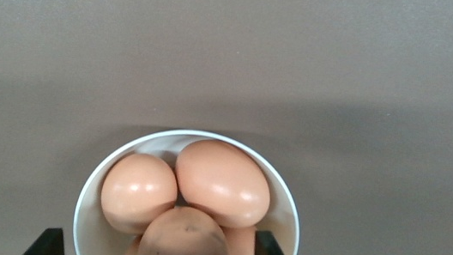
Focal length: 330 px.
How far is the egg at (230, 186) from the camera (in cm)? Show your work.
Actual span ~ 5.2 cm
Endpoints: (179, 153), (266, 210)
Span in pixels = sqrt((266 - 179)**2 + (210 - 153)**2) = 104 px
Depth = focal length * actual span / span in pixels = 330 * 5.2 / 104 = 16.5 cm
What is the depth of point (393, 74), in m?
0.20
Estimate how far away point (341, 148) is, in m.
0.21
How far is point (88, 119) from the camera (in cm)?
20.7
